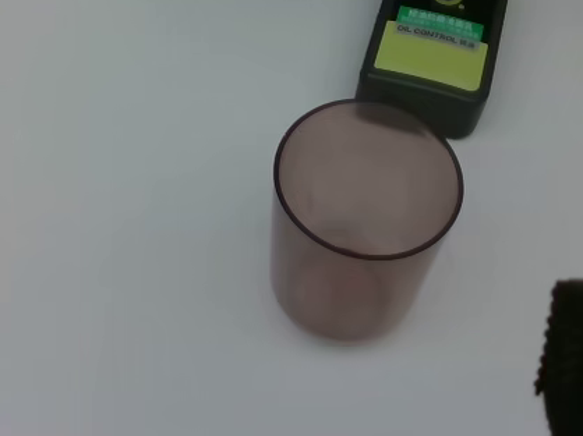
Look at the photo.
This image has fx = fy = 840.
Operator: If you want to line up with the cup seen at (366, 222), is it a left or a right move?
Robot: Right
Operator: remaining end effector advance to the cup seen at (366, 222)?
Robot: Approximately 9.0 in
